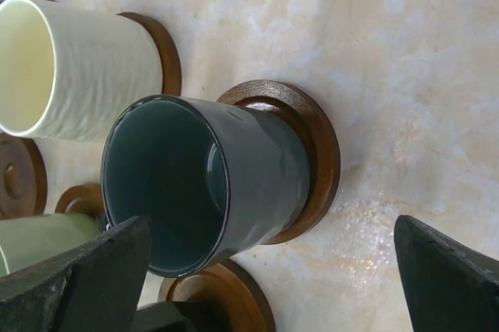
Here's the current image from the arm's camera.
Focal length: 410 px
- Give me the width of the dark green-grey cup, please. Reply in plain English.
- The true width of the dark green-grey cup is 11.4 centimetres.
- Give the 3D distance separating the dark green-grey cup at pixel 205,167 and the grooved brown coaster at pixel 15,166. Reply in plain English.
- Going straight from the dark green-grey cup at pixel 205,167 to the grooved brown coaster at pixel 15,166 covers 29.0 centimetres.
